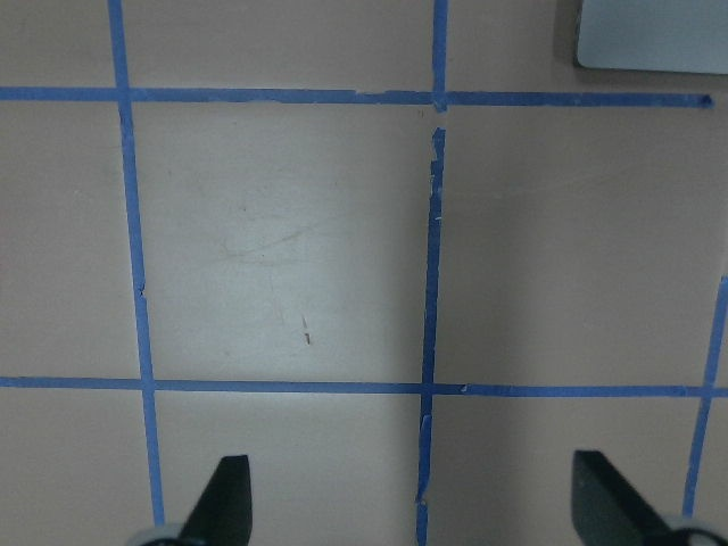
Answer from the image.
* **the point at (x=87, y=67) range from camera (centimetres):** 40.0
* **the point at (x=554, y=189) distance to camera (centimetres):** 41.7
* **the point at (x=3, y=51) depth (centimetres):** 39.8
* **distance from the point at (x=523, y=317) to the point at (x=203, y=22) (centimetres):** 34.3
* **the point at (x=46, y=100) z-depth (centimetres):** 40.6
* **depth of the point at (x=523, y=317) (centimetres):** 44.3
* **Euclidean distance the point at (x=554, y=189) to the point at (x=510, y=79) (centimetres):** 9.2
* **dist the point at (x=46, y=100) to the point at (x=3, y=51) (centimetres):** 4.6
